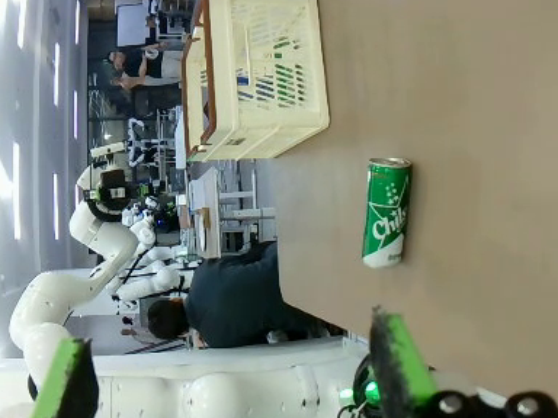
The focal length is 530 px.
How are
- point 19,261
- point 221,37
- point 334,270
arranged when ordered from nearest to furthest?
point 221,37, point 334,270, point 19,261

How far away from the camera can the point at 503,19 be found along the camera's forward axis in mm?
443

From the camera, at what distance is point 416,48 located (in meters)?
0.60

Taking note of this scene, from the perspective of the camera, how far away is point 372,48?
70.9cm

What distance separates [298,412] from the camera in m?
0.97

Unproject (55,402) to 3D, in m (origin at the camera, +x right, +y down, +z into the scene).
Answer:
(-0.051, 0.046, 0.109)

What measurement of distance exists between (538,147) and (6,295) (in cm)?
423.5

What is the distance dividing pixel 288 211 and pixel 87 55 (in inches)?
181.05

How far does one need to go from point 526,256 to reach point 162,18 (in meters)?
5.28

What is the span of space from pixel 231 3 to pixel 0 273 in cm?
371.1

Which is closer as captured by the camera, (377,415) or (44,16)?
(377,415)

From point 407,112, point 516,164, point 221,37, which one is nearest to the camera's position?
point 516,164

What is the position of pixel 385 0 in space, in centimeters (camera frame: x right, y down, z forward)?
(14.6, -27.7, 65.5)

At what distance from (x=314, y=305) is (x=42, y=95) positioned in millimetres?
4496

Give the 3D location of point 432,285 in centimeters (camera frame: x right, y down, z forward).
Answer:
(18.3, 9.1, 60.4)

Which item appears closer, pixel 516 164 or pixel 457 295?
pixel 516 164

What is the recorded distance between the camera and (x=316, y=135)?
958 millimetres

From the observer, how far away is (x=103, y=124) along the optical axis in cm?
497.9

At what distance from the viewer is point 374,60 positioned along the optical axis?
0.70m

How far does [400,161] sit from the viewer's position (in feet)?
2.05

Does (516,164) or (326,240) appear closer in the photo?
(516,164)

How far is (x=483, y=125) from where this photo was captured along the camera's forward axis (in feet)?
1.62

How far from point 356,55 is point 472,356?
18.25 inches
